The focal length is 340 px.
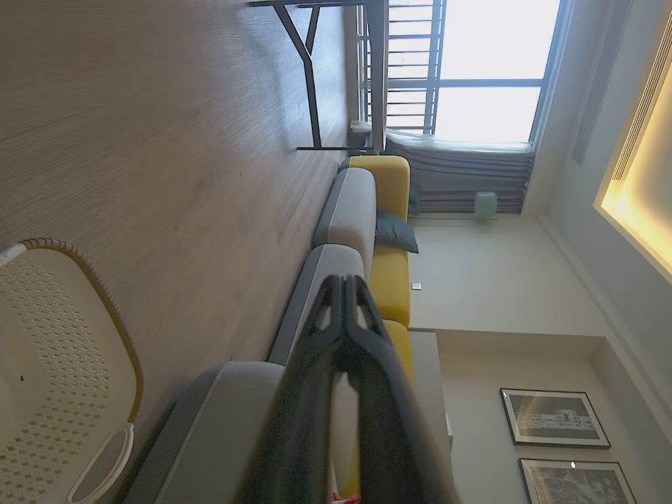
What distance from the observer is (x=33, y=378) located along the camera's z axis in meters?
0.477

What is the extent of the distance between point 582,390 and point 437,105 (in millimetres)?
2775

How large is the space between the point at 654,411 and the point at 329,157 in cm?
256.7

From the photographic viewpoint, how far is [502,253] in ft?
10.292

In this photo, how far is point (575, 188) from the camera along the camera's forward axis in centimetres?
298.6

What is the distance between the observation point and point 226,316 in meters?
1.073

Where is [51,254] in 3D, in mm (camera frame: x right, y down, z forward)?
(-314, 3, 385)

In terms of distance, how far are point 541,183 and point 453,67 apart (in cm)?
147.1

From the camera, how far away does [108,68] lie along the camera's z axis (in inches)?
24.06

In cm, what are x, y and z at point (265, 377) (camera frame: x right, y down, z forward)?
(-15.7, 27.9, 77.7)

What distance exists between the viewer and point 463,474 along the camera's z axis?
192.0 cm

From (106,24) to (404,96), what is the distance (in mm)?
3240

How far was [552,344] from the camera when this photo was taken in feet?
7.849

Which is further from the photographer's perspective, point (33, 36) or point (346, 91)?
point (346, 91)

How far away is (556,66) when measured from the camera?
2.827 meters

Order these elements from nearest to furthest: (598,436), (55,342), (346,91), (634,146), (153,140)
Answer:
(55,342)
(153,140)
(598,436)
(634,146)
(346,91)

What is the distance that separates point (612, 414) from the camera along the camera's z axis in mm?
2080

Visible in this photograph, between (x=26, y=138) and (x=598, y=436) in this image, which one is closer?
(x=26, y=138)

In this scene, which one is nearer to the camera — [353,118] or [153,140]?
[153,140]

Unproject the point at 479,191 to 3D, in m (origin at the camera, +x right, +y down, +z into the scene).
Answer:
(1.532, -0.653, 3.579)

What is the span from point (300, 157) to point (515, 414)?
208.2 cm

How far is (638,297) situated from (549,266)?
0.796 metres

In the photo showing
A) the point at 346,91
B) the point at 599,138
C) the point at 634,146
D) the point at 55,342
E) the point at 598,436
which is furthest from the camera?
the point at 346,91
